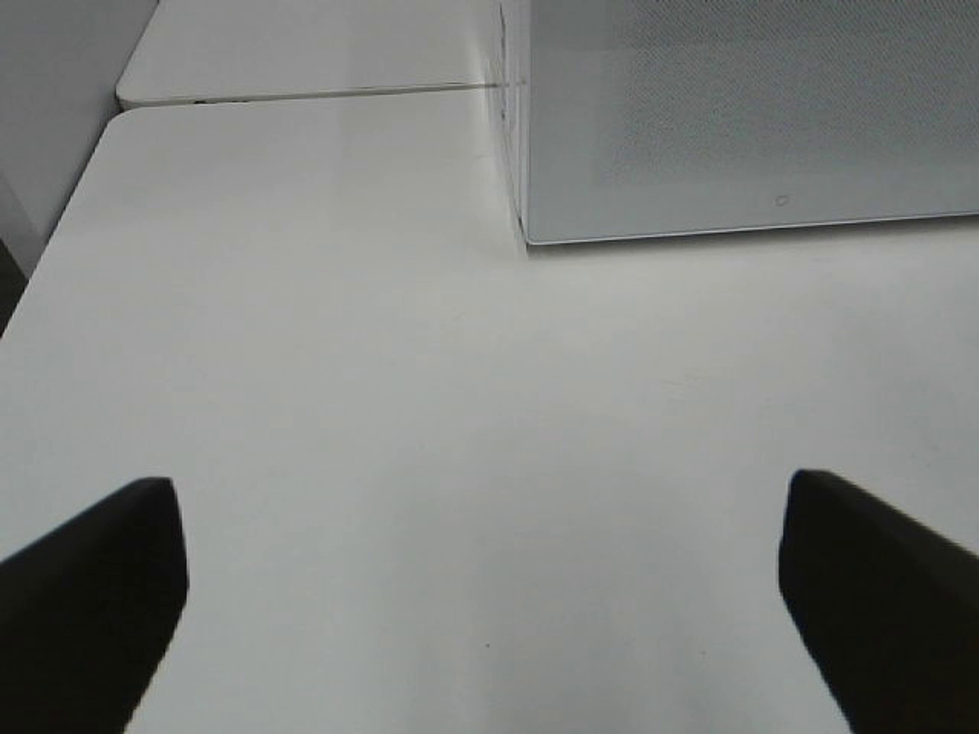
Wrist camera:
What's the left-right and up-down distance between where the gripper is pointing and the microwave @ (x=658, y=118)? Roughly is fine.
Right 0.11 meters and up 0.03 meters.
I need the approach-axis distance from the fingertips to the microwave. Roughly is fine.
0.36 meters.
